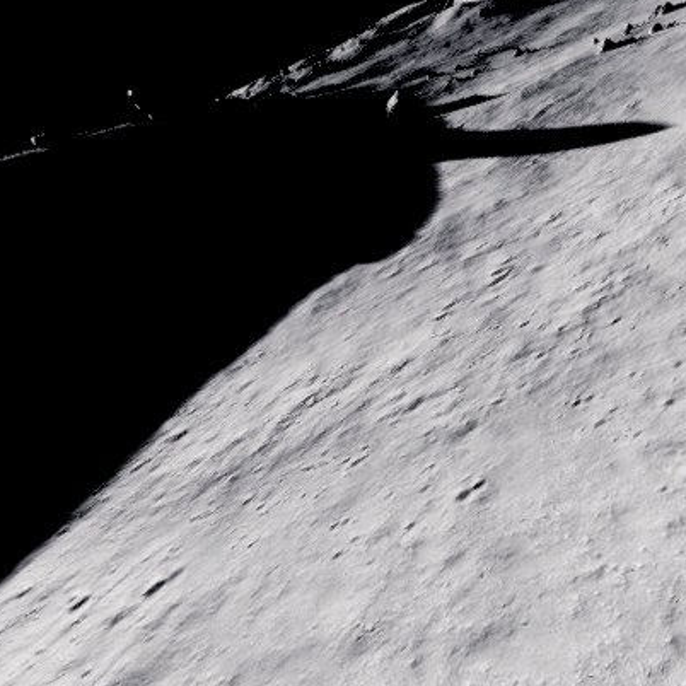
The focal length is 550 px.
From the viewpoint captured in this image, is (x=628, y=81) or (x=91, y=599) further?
(x=628, y=81)

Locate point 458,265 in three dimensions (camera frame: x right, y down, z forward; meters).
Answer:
(5.79, -3.94, 28.16)

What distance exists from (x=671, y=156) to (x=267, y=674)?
1188 inches

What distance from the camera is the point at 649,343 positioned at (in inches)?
605

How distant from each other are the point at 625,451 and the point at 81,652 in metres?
15.1

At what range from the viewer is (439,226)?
3556cm

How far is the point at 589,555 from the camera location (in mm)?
10251

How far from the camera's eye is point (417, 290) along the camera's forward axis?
27.3m

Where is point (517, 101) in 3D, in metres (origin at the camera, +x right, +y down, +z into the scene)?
(16.15, -22.46, 51.82)

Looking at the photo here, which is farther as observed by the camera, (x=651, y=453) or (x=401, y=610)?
(x=651, y=453)

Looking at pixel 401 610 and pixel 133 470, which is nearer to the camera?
pixel 401 610

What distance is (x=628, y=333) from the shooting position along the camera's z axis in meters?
16.3

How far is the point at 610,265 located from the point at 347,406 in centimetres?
1119

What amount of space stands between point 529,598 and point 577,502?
2.46 metres

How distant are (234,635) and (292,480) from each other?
543cm

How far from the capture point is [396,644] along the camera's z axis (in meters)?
10.4

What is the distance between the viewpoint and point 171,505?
19.9 meters

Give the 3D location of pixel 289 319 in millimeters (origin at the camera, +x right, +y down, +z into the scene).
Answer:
(-3188, -1316, 31511)

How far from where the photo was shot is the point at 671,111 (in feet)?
111

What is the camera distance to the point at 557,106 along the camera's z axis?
45.6m

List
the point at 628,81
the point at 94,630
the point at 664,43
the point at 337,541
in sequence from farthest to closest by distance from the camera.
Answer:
the point at 664,43 → the point at 628,81 → the point at 94,630 → the point at 337,541

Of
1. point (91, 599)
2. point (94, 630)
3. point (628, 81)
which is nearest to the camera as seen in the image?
point (94, 630)

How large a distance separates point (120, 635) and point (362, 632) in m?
7.87
